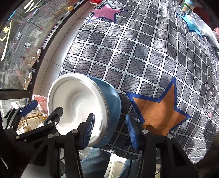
- Compute the norm of the vector from the checked cloth @ (137, 55) to the spot at (105, 66). Measure in cm. Digits only.
= 7.7
- Which would the camera see as farther away: the spot at (55, 36) or the spot at (146, 35)?
= spot at (55, 36)
- how far between the spot at (144, 96) and the orange star @ (160, 109)
Measure in cm. Digits only.
= 5.3
- How much distance separates the camera from the checked cloth @ (137, 55) (cm)? Digits only.
= 17.1
- Let me know the depth of the spot at (121, 131). Measure in cm. Digits only.
= 18.1
- In the actual world, the spot at (146, 35) is how far from the spot at (121, 131) (cm)? Digits only.
= 24.7
- Checking: how far is the spot at (119, 146) from my camera right now (cm)? Digits only.
= 18.2
- what is distance of the orange star @ (160, 109) to the camera
Measure in cm. Digits only.
= 16.9
